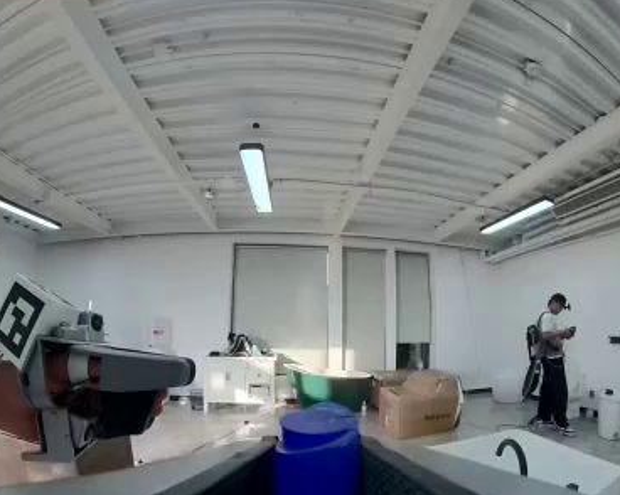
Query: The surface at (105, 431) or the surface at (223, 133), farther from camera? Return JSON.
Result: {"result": "surface at (223, 133)"}
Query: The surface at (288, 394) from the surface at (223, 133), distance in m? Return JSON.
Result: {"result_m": 3.51}
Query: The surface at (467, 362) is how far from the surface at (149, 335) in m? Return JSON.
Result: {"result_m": 5.44}
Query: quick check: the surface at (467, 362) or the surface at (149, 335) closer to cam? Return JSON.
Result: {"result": "surface at (149, 335)"}
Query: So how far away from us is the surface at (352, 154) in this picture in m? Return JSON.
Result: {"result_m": 2.62}
